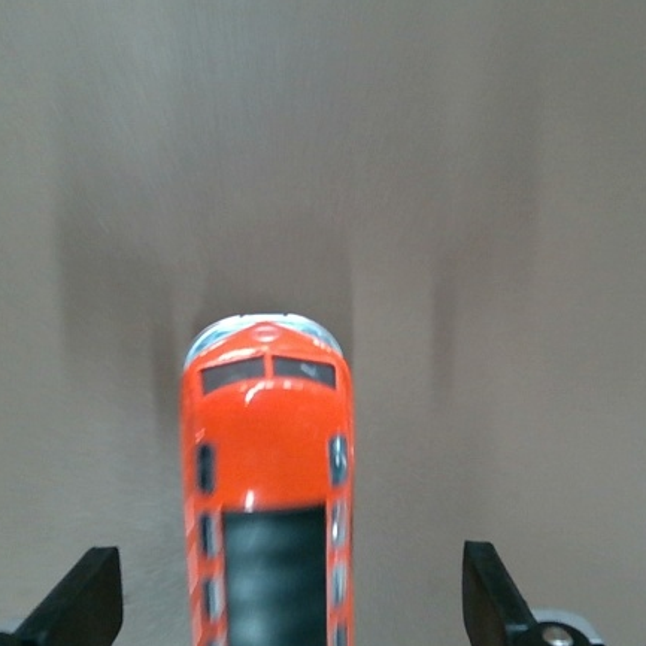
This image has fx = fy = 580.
How far are the tips of the gripper jaws from the bus at pixel column 272, row 496? Give it in cm. Round it. -> about 3 cm
